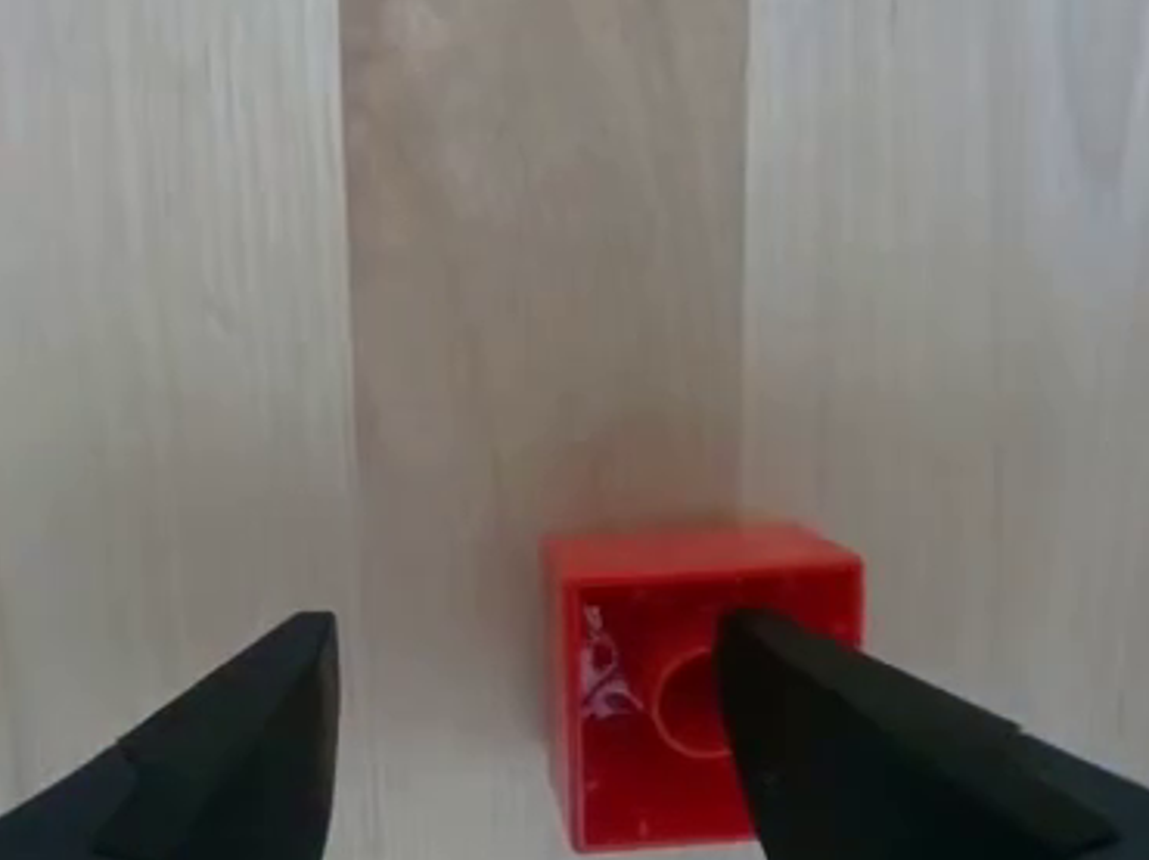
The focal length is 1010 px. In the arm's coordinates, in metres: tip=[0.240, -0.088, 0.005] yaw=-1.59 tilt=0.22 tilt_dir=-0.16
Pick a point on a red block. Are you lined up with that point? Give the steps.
Red block: at (706, 684)
Going straight down, the gripper lands at: (509, 619)
Gap right in the picture ≈ 0.021 m
Gap up in the picture ≈ -0.005 m
Picture right, in the arm's axes = (cos(yaw), sin(yaw)) = (cos(-1.59), sin(-1.59)) = (-0.019, -1.000)
Picture up, in the arm's axes = (-sin(yaw), cos(yaw)) = (1.000, -0.019)
Move = gap right × picture right + gap up × picture up = 0.021 × (-0.019, -1.000) + (-0.005) × (1.000, -0.019) = (-0.005, -0.021) m
New position = tip + move = (0.240, -0.088) + (-0.005, -0.021) = (0.235, -0.109) m
Length of the move = √((-0.005)² + (-0.021)²) = 0.022 m
Lined up (within 0.02 m)? 0.022 ≥ 0.02, so no
